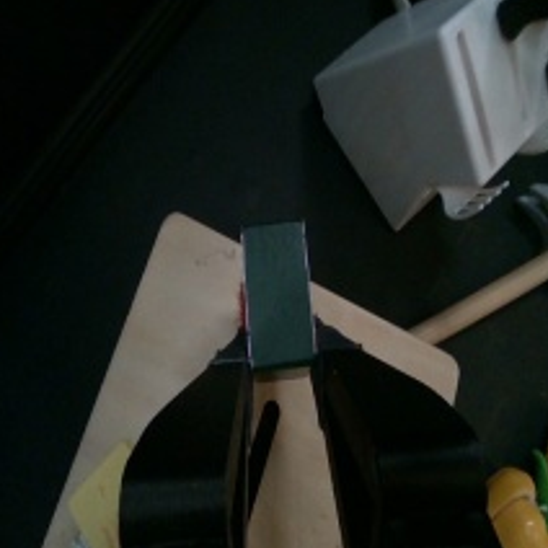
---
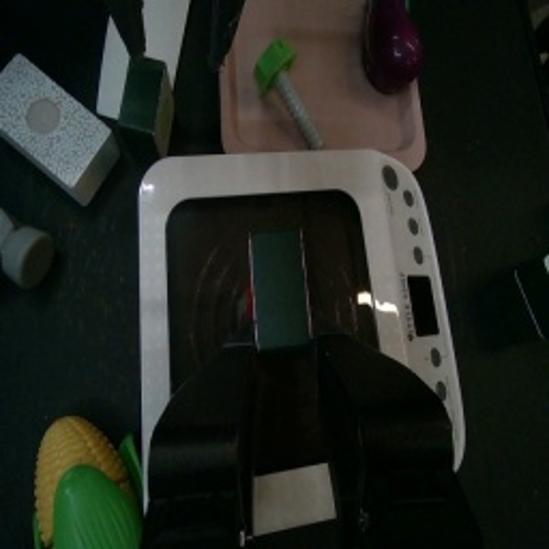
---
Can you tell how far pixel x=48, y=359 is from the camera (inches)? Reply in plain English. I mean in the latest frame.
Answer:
About 7.1 inches.
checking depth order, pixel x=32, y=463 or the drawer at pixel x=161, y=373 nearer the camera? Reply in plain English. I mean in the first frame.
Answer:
Going with the drawer at pixel x=161, y=373.
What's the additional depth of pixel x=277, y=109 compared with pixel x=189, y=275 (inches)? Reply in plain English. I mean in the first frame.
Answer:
It's 4.8 inches farther away.
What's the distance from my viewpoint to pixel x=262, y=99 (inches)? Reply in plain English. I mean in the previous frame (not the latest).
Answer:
It's 12.1 inches away.
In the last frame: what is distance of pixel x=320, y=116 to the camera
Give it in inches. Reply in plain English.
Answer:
9.0 inches.
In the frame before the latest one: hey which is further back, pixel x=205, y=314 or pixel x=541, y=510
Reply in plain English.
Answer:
Pixel x=541, y=510.
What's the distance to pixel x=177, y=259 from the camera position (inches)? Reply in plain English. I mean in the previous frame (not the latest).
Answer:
It's about 7.2 inches away.
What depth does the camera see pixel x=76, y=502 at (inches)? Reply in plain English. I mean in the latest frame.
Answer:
It's about 5.4 inches away.
